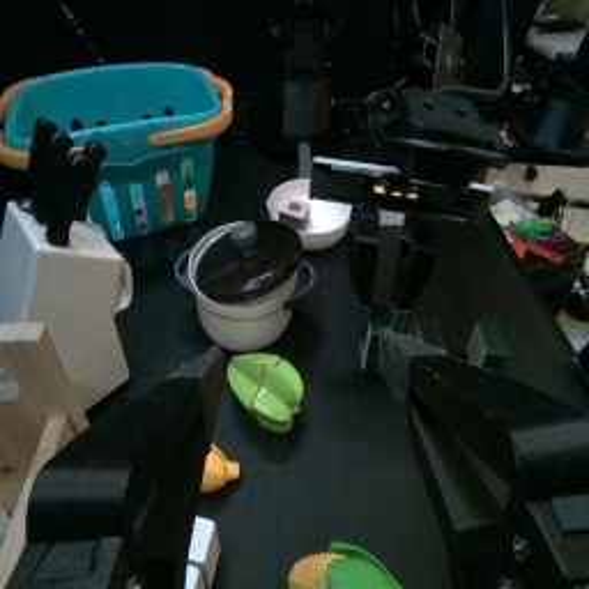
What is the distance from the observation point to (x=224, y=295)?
373 millimetres

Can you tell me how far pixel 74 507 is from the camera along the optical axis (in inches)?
2.32

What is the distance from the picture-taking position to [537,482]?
57mm

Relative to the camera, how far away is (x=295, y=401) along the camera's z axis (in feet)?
1.118
